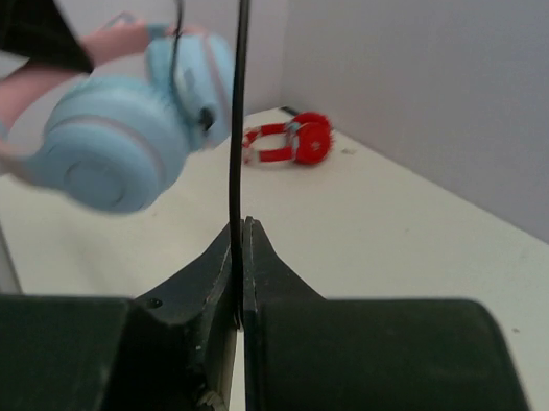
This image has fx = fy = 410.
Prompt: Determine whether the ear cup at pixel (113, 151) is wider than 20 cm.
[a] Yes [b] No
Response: [b] No

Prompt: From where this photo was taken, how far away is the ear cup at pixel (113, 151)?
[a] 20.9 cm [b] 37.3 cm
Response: [a] 20.9 cm

